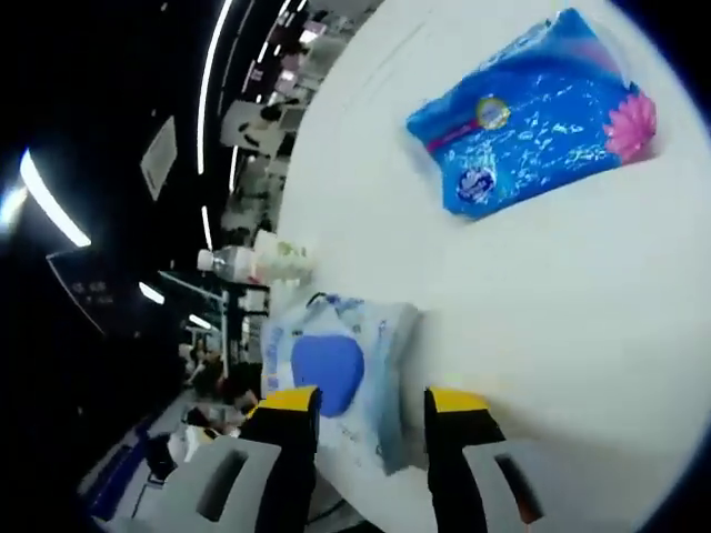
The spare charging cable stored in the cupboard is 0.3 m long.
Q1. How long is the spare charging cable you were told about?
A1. 0.3 m

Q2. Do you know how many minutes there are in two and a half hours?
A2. 150 minutes

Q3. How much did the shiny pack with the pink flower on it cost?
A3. I can't tell what it cost from a photo.

Q4. Which has the lower depth value, pixel [477, 421] or pixel [496, 194]?
A4. Pixel [477, 421], it seems.

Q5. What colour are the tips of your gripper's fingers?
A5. They are yellow and black.

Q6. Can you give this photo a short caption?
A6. A gripper reaches over a white table holding two soft plastic packs, with a busy indoor space behind.

Q7. What is the depth value of the wipes pack at [333, 372]?
A7. The depth is 6.3 inches.

Q8. For pixel [383, 333] and pixel [319, 117], whose distance to the camera is larger?
A8. The farther one is pixel [319, 117].

